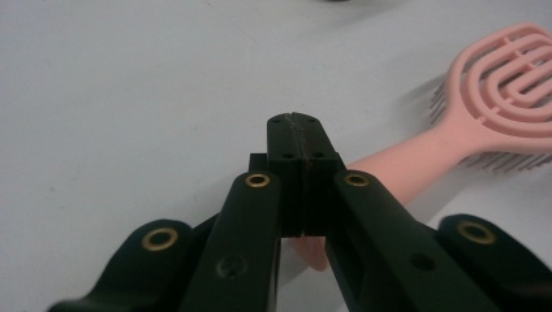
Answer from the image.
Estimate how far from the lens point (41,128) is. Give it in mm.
147
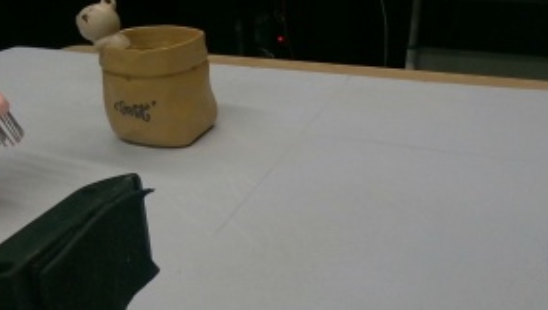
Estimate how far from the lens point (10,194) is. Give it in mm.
287
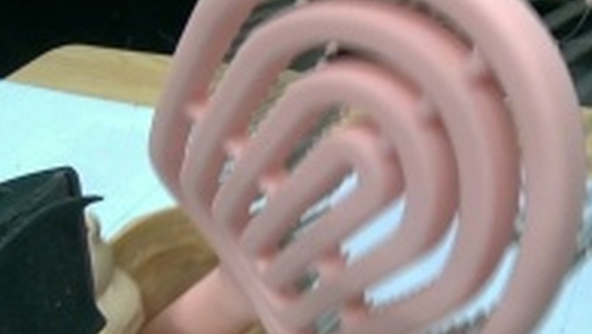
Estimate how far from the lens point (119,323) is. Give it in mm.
207
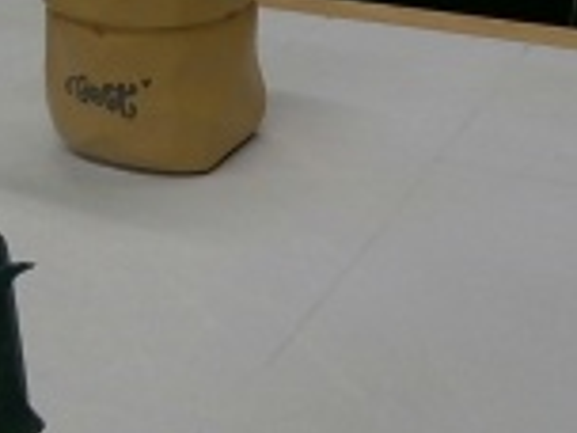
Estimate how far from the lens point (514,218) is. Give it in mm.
282
